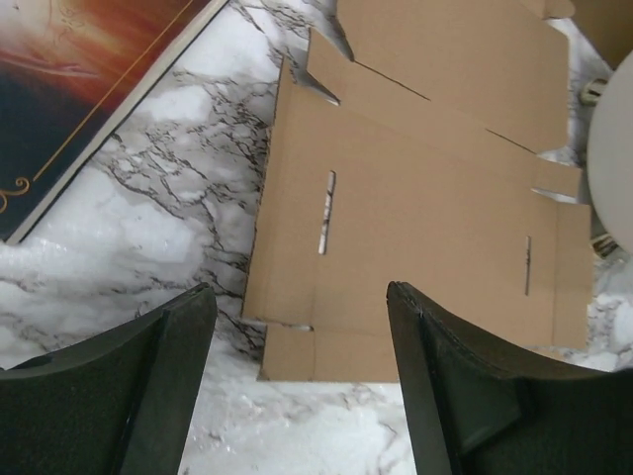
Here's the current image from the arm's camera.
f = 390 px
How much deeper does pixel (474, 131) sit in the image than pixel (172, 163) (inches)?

4.4

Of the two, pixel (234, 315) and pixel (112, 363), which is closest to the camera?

pixel (112, 363)

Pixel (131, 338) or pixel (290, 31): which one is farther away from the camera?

pixel (290, 31)

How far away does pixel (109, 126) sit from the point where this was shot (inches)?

6.3

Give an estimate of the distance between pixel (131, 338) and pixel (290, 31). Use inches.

7.7

